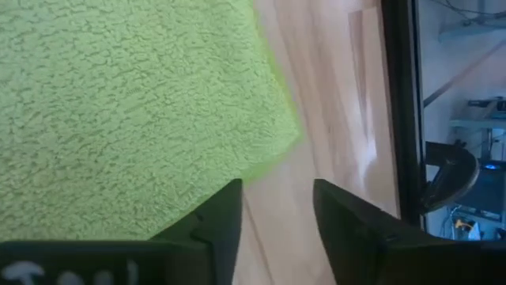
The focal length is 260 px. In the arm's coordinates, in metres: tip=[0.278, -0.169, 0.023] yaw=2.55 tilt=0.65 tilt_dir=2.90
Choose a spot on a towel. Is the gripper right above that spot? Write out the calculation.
Towel: at (146, 107)
Spot straight below the gripper: (230, 167)
Gap right in the picture ~ -0.043 m
Gap up in the picture ~ 0.033 m
Picture right, in the arm's axes = (cos(yaw), sin(yaw)) = (cos(2.55), sin(2.55)) = (-0.830, 0.558)
Picture up, in the arm's axes = (-sin(yaw), cos(yaw)) = (-0.558, -0.830)
Move = gap right * picture right + gap up * picture up = -0.043 * (-0.830, 0.558) + 0.033 * (-0.558, -0.830) = (0.017, -0.051) m
New position = tip + move = (0.278, -0.169) + (0.017, -0.051) = (0.295, -0.220) m
Distance to move = sqrt(0.017**2 + (-0.051)**2) = 0.054 m
Lined up (within 0.02 m)? 0.054 >= 0.02, so no
